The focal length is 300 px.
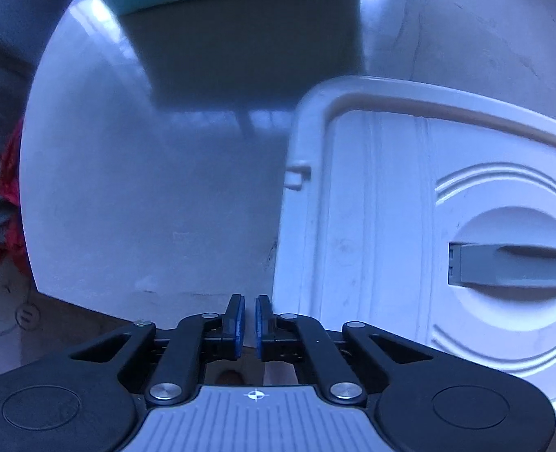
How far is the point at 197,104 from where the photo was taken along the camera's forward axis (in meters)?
0.222

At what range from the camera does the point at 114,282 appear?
0.201m

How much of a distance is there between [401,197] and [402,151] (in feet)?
0.099

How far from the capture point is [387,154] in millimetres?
174

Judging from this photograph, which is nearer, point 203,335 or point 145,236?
point 203,335

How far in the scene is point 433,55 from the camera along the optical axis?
22.4cm

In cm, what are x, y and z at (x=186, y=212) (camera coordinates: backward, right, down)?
(-20.6, -6.3, -0.9)

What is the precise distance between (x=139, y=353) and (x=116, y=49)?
30.9 centimetres

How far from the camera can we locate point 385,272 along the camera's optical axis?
0.513 feet

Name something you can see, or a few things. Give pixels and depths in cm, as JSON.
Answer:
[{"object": "lid", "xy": [403, 232], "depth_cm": 16.0}]

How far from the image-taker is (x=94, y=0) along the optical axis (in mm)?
283

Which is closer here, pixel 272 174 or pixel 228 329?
pixel 228 329

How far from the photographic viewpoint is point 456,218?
0.161 m

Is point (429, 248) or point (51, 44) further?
point (51, 44)

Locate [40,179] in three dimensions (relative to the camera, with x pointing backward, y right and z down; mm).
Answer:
(-228, -228, -45)

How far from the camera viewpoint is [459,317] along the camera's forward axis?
0.148m

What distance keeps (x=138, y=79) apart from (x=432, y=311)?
290 mm

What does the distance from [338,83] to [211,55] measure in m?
0.121
